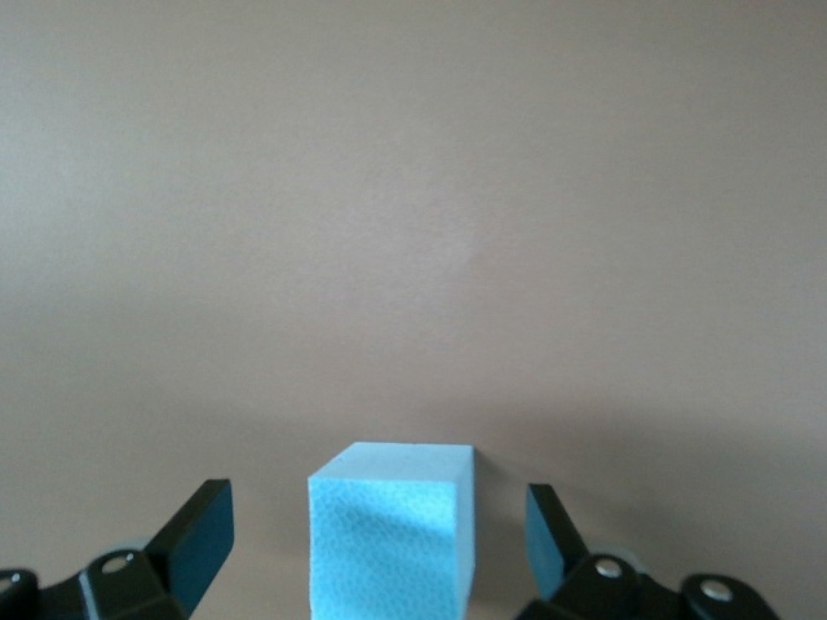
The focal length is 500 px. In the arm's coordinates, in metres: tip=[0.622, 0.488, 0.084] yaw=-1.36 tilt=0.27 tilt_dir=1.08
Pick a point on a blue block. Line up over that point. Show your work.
Blue block: at (392, 504)
Spot straight below the gripper: (406, 468)
Offset right in the picture ≈ -0.003 m
Offset up in the picture ≈ -0.012 m
Picture right, in the arm's axes = (cos(yaw), sin(yaw)) = (cos(-1.36), sin(-1.36)) = (0.209, -0.978)
Picture up, in the arm's axes = (-sin(yaw), cos(yaw)) = (0.978, 0.209)
Move = offset right · picture right + offset up · picture up = -0.003 · (0.209, -0.978) + (-0.012) · (0.978, 0.209) = (-0.012, 0.000) m
Target = tip + move = (0.622, 0.488) + (-0.012, 0.000) = (0.610, 0.488) m
Length of the move = √((-0.012)² + 0.000²) = 0.012 m
Lined up already (within 0.02 m)? 0.012 < 0.02, so yes
